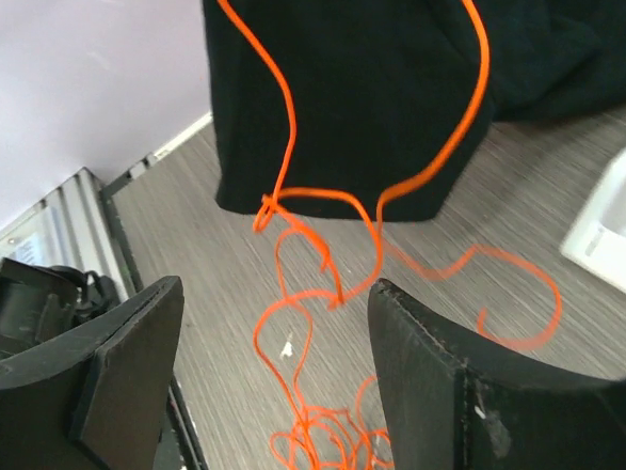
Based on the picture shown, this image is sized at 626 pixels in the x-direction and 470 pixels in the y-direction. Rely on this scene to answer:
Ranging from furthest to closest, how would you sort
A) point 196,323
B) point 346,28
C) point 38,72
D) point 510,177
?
point 38,72, point 196,323, point 510,177, point 346,28

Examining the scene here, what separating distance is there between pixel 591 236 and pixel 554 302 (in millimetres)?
55

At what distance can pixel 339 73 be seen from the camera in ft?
0.740

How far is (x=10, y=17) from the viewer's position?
47.4 centimetres

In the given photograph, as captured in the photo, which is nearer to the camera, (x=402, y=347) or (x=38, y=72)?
(x=402, y=347)

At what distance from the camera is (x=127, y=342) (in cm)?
9.4

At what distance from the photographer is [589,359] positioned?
304mm

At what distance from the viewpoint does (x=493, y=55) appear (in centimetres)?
30.6

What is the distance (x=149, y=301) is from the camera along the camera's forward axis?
0.115 m

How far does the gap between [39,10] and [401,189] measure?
46.1 cm

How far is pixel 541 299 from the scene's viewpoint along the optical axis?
13.09 inches

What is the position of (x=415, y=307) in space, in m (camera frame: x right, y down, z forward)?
(0.025, 0.018, 0.115)

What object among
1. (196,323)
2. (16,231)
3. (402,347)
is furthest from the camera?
(16,231)

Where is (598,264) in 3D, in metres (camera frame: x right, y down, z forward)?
(0.177, 0.018, 0.297)

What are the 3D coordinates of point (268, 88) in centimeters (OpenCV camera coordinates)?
(-2.2, -7.1, 22.0)

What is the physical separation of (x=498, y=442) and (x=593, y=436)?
1.6 centimetres

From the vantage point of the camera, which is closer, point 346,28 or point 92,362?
point 92,362

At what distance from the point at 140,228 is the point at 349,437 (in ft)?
1.098

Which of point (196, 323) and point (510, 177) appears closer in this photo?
point (510, 177)

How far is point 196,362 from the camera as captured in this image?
405 mm

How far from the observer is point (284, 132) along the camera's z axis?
0.791 feet

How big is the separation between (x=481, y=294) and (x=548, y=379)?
0.297 meters

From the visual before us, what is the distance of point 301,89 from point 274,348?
0.232m
